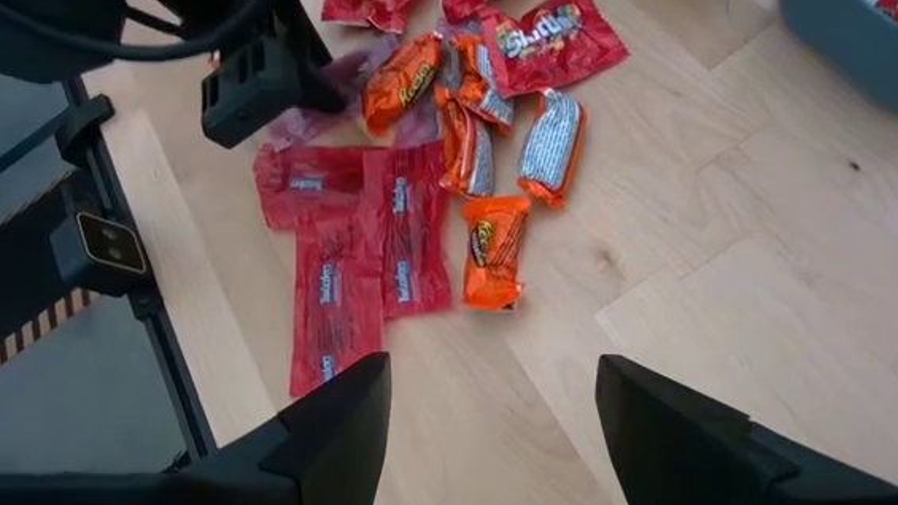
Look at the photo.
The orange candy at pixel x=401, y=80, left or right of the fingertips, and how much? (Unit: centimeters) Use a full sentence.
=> For the fingers to line up with the orange candy at pixel x=401, y=80, the hand should shift 4.0 cm to the left.
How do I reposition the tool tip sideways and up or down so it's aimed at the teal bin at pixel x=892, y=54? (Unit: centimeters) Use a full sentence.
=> To aim the arm at the teal bin at pixel x=892, y=54, jog it 19.2 cm to the right and 6.9 cm up.
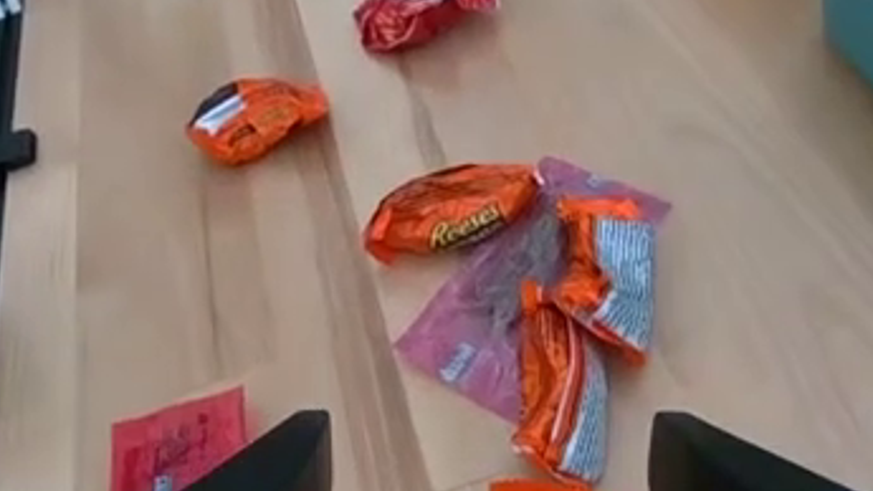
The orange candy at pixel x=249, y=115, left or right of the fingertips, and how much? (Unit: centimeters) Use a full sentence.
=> For the fingers to line up with the orange candy at pixel x=249, y=115, the hand should shift 9.4 cm to the left.
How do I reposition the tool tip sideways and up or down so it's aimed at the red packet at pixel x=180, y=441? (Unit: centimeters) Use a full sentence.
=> To aim the arm at the red packet at pixel x=180, y=441, jog it 10.6 cm to the left and 11.4 cm down.
